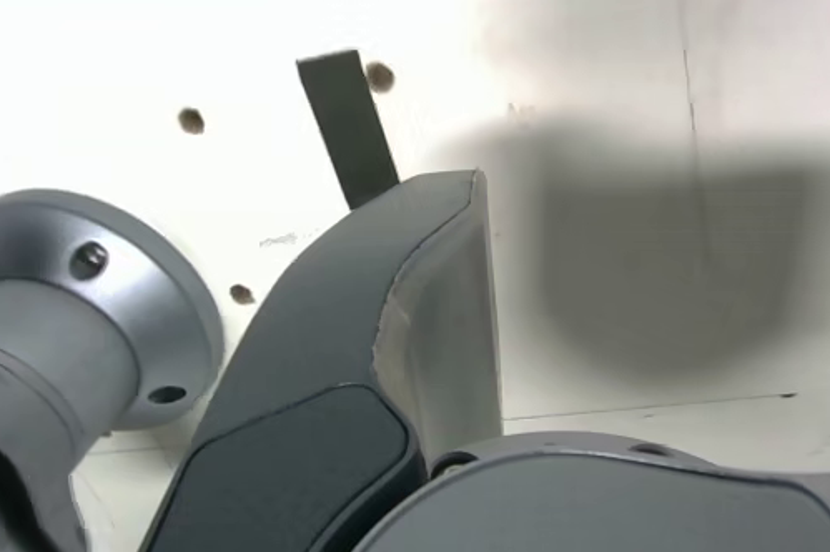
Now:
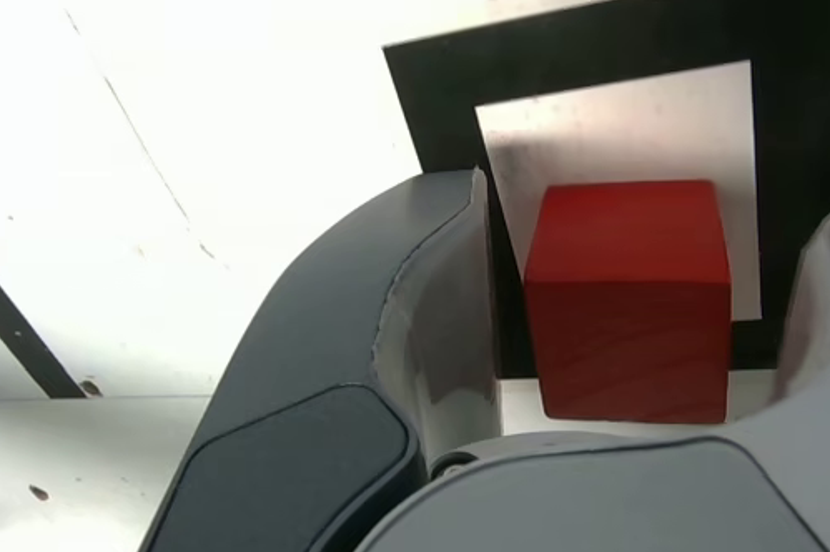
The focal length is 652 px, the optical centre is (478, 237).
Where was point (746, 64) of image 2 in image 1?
out of view
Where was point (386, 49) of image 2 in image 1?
out of view
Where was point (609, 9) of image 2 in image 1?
out of view
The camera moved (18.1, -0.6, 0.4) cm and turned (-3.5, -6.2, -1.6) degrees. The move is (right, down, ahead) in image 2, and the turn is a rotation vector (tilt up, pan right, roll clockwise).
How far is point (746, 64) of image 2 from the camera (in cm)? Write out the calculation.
In image 1: out of view, so can't triangulate
Estimated depth ≈ 13.6 cm
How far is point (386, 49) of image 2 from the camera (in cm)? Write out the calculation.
In image 1: out of view, so can't triangulate
Estimated depth ≈ 15.1 cm
